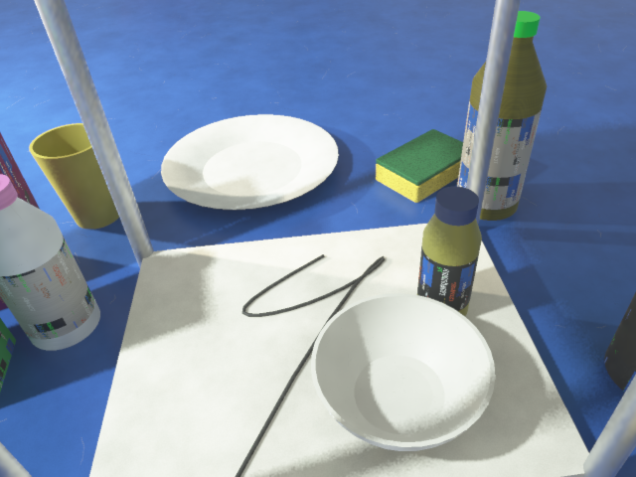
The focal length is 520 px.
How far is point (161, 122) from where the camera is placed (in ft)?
2.457

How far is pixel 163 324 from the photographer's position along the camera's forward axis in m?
0.441

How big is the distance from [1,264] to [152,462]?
17.8 cm

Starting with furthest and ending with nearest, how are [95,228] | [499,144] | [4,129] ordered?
1. [4,129]
2. [95,228]
3. [499,144]

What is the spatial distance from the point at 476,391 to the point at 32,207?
34.9 cm

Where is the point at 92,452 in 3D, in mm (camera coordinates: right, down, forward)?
(-159, 152, 375)

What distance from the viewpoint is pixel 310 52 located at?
92.5 cm

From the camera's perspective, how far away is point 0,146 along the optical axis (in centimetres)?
43.5

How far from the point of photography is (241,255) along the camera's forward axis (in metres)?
0.500

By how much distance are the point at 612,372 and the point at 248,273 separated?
31.1cm

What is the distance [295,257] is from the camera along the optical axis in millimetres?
494

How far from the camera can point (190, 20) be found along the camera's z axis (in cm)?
108.6

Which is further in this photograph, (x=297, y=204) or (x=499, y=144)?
(x=297, y=204)

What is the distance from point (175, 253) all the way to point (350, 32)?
0.665 metres

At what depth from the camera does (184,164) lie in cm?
63.8

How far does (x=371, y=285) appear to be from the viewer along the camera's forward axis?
18.10 inches

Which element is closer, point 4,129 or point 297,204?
point 297,204

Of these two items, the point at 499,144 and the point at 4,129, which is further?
the point at 4,129

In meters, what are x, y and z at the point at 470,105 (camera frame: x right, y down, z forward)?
(0.147, -0.128, 0.492)

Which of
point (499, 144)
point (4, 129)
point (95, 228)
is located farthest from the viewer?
point (4, 129)

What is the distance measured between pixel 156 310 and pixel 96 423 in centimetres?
10.0

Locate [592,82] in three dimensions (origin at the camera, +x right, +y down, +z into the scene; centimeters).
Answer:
(42.4, -24.0, 77.8)

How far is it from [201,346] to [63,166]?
0.233 m
